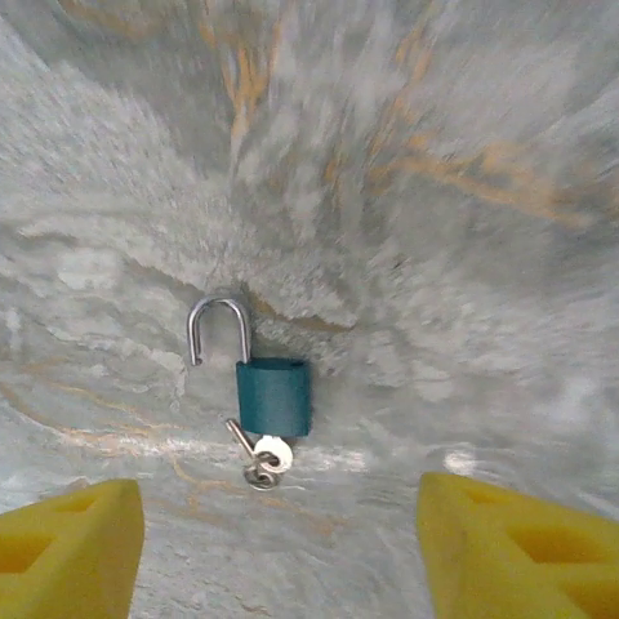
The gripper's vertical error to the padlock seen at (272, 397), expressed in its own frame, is 1.0 inches down.
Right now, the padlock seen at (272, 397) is 2.9 inches from the gripper tips.
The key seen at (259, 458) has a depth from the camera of 7.3 inches.
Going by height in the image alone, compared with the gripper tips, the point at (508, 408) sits higher.
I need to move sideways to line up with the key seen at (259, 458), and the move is 0.2 inches left.
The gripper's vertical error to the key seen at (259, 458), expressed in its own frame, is 2.2 inches down.
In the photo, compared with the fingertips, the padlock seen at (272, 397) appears higher.
